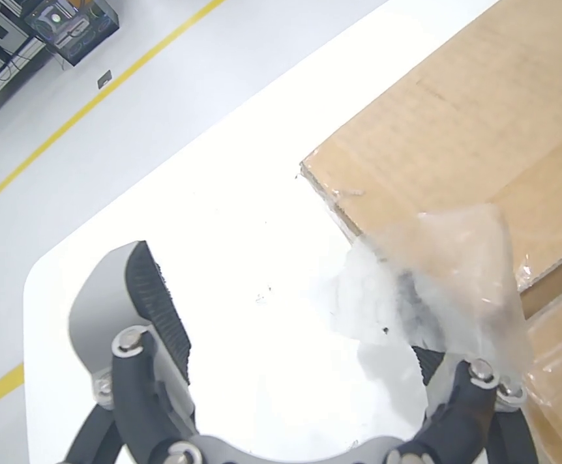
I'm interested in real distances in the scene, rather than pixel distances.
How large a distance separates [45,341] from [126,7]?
2.753 meters

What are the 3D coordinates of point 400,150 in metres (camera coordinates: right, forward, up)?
(0.057, 0.147, 0.038)

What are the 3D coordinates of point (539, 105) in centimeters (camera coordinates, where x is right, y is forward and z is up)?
(11.0, 12.6, 5.4)

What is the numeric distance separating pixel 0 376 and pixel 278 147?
1.832 m

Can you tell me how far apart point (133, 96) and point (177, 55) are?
13.36 inches

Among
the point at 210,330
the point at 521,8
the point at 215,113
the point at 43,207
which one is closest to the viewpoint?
the point at 521,8

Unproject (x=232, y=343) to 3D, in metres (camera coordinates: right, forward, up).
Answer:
(-0.053, 0.331, -0.121)

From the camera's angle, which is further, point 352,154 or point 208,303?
point 208,303

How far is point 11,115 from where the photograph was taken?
2.491 metres

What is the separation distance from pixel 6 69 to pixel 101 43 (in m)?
0.941

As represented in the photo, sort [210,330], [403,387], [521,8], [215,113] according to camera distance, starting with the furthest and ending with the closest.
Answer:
[215,113], [210,330], [403,387], [521,8]

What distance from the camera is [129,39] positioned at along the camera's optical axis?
2134 mm

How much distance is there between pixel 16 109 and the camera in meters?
2.489

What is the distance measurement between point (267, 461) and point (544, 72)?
183mm

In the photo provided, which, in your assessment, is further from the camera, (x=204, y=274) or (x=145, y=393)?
(x=204, y=274)

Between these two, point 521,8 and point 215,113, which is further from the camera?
point 215,113

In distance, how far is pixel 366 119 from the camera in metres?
0.164

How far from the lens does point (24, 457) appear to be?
1.155m

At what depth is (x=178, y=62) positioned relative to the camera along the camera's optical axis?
69.59 inches

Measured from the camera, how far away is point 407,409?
0.242 metres

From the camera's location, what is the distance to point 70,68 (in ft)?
7.727

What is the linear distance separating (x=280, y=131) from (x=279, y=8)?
1536 millimetres

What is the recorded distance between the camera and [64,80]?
2.303 metres
